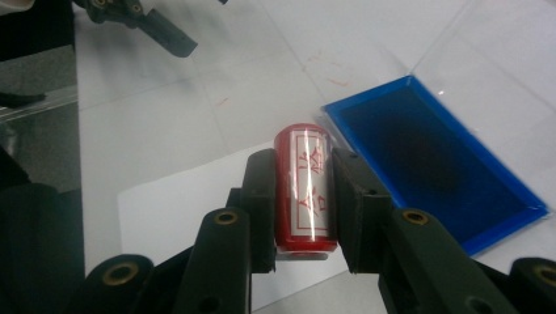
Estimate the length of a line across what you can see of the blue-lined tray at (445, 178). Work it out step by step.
Real span ≈ 13.2 cm
Edge pixels: (357, 94), (502, 236)
Span in pixels = sqrt((502 - 357)^2 + (236 - 94)^2) = 203 px
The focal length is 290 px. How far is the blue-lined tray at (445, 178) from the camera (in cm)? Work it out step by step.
Distance = focal length * real span / span in pixels = 290 * 13.2 / 203 = 18.9 cm
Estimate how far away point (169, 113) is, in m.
0.239
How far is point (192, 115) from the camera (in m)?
0.237
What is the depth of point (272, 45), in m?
0.283
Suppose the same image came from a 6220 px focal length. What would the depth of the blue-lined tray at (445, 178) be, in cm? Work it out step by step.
Distance = focal length * real span / span in pixels = 6220 * 13.2 / 203 = 404.5 cm
